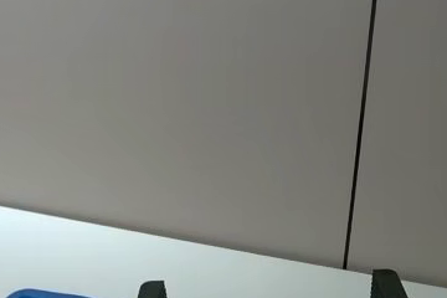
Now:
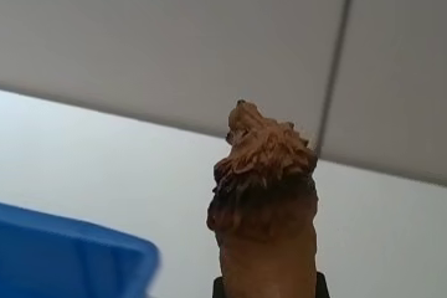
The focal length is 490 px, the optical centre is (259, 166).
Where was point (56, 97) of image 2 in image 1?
[120, 225]
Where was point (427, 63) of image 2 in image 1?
[429, 182]
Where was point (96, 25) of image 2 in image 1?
[158, 165]
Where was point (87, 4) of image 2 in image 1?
[152, 149]
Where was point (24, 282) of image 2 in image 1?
out of view
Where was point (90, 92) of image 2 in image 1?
[149, 219]
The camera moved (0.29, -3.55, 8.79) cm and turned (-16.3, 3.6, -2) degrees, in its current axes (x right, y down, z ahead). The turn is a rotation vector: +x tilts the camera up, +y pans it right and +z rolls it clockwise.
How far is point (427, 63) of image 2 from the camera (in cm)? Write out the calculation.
Same point in image 1: (429, 182)
Lens distortion: small
Corrected for the turn = (429, 182) rotated by (16.3, -3.6, 2) degrees = (401, 47)
Shift in x = 401 - 427 = -26 px
Pixels from centre = 401 - 259 = 142 px
Depth = (focal length * move right - pixels from centre * move ahead) / shift = (490 * 0.29 - 142 * 8.79) / (-26) = (142.1 - 1248.18) / (-26) = -1106.08 / (-26) = 42.5 cm
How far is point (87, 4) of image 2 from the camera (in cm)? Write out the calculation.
Same point in image 1: (152, 149)
Lens distortion: small
Corrected for the turn = (152, 149) rotated by (16.3, -3.6, 2) degrees = (116, -2)
Shift in x = 116 - 87 = 29 px
Pixels from centre = 116 - 259 = -143 px
Depth = (focal length * move right - pixels from centre * move ahead) / shift = (490 * 0.29 - (-143) * 8.79) / 29 = (142.1 - (-1256.97)) / 29 = 1399.07 / 29 = 48.2 cm
